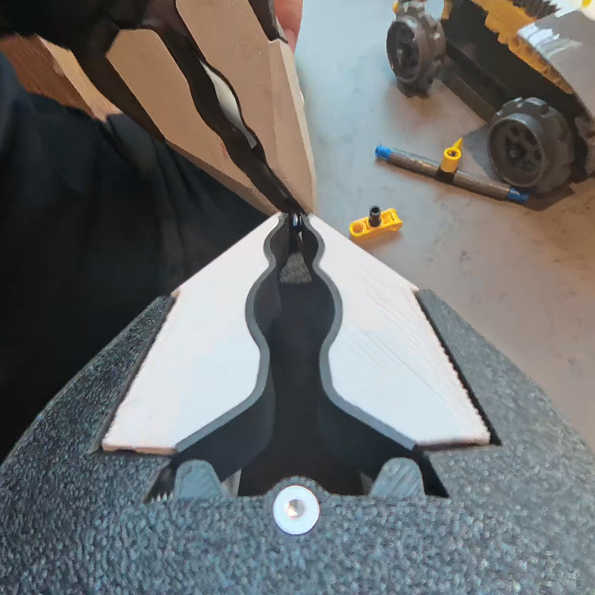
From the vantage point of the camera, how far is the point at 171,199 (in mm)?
322

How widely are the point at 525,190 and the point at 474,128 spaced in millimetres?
44

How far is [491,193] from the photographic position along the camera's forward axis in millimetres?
173

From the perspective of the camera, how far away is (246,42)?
129 mm

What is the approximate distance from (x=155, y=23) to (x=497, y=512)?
0.191 metres

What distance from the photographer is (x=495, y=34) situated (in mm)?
172

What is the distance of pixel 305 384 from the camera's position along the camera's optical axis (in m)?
0.158

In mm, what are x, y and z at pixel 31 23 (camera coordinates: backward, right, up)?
(-257, -185, 192)

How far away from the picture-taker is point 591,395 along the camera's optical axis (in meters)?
0.142

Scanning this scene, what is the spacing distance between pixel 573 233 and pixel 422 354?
13.0cm

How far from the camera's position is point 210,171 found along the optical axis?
155mm

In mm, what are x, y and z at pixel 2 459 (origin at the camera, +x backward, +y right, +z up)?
(-206, -147, -79)

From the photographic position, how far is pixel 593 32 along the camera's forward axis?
0.124 metres

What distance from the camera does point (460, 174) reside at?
0.574 feet

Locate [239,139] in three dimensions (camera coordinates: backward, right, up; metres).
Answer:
(-0.153, -0.023, 0.064)
